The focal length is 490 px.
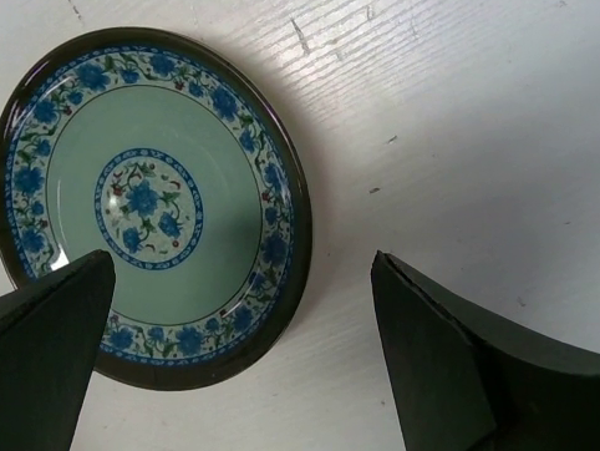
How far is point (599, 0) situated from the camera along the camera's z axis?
0.562 ft

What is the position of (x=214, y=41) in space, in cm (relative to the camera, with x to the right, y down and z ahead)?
(-3.6, -7.7, 19.9)

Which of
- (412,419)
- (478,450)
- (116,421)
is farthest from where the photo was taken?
(116,421)

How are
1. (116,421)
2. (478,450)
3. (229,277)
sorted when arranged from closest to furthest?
(478,450) < (229,277) < (116,421)

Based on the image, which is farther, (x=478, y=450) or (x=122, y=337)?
(x=122, y=337)

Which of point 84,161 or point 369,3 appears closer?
point 369,3

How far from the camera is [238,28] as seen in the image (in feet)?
0.643

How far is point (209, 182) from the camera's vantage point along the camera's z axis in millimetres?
197

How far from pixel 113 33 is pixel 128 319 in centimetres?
12.5

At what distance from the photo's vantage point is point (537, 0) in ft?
0.573

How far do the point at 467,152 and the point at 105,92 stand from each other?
0.149 meters

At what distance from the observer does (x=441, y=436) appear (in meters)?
0.098

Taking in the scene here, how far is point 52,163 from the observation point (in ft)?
0.696

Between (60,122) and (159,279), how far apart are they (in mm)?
82

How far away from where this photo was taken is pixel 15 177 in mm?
211

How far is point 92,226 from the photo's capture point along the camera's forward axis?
216 millimetres

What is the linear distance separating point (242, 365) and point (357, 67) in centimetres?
12.7

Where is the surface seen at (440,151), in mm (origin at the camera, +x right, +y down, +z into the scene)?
(54, -29, 194)

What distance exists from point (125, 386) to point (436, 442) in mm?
199

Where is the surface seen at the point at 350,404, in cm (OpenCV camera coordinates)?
(2.3, 8.3, 23.0)

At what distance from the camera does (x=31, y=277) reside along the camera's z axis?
0.221 metres

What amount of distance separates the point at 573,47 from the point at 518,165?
0.044 m

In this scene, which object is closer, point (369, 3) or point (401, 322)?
point (401, 322)
